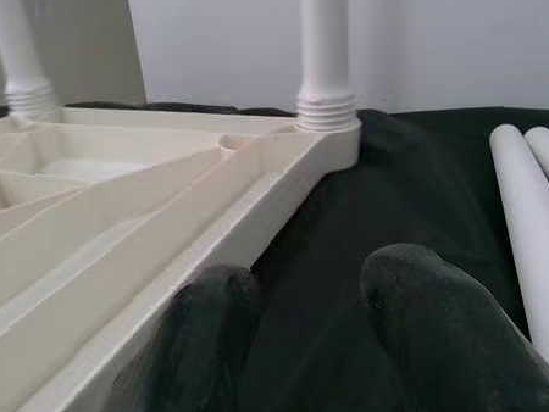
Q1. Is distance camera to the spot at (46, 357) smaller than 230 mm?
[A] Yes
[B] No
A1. A

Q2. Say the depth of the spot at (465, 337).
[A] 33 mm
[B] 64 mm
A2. B

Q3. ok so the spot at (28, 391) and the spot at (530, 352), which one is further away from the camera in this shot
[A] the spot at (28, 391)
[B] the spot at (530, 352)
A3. A

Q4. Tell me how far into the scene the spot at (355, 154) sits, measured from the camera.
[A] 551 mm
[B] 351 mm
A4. B

